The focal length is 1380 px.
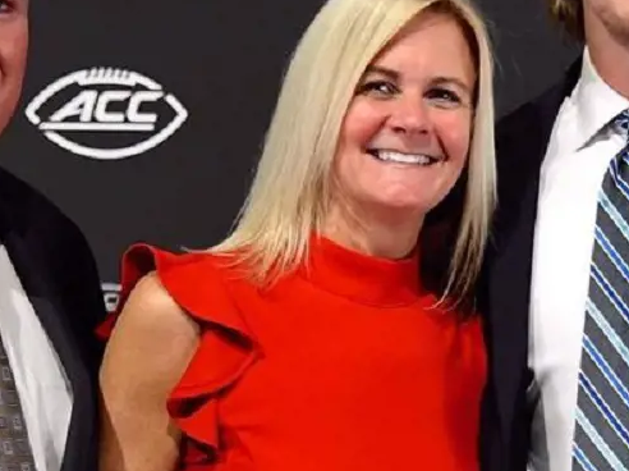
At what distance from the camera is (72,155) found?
3.08 m

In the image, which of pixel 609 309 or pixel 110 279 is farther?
pixel 110 279

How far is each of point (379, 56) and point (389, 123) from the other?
0.36 ft

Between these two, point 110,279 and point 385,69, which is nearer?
point 385,69

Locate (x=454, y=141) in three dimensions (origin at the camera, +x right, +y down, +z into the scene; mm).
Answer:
(226, -153, 2248)

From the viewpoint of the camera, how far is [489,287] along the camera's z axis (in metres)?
2.33

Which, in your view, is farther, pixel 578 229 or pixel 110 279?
pixel 110 279

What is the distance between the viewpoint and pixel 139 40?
3022 mm

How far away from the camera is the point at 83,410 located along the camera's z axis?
6.65ft

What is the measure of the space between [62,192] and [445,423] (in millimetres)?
1223

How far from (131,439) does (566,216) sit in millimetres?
811

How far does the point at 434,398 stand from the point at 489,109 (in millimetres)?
493

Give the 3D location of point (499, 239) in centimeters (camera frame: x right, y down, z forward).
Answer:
(31, 1, 235)

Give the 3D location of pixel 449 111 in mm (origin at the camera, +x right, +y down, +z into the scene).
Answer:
(220, -202, 2261)

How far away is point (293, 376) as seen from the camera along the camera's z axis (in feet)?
7.06

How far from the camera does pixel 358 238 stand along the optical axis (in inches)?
90.1

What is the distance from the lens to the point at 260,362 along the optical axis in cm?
216

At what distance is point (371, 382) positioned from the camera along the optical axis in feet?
7.11

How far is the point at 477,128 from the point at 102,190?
1.08 meters

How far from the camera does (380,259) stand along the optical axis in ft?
7.52

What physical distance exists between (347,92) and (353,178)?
5.4 inches
